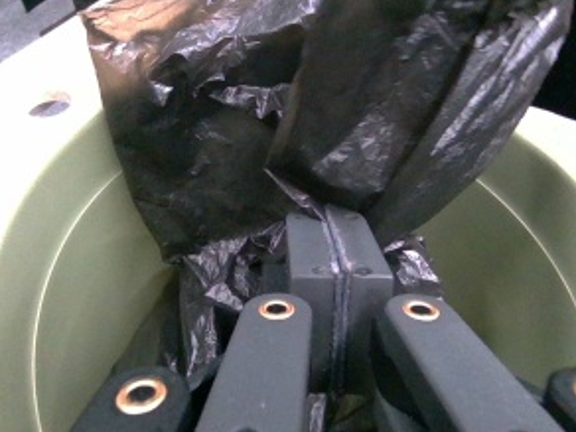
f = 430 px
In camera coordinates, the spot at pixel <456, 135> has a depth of 0.10m.
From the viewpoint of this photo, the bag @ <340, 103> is 0.11m away.
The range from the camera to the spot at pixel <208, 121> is 0.14m.
